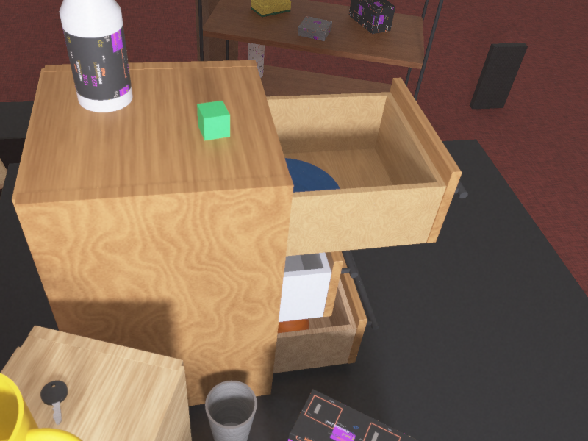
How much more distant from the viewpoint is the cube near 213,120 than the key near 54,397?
Around 84 millimeters
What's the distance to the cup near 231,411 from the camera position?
Around 791 millimeters
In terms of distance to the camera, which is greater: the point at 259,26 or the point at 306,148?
The point at 259,26
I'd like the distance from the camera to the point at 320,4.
Around 1749 millimeters
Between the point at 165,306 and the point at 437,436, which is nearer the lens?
The point at 165,306
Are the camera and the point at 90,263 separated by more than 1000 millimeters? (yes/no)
No
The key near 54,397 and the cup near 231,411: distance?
Around 334 millimeters
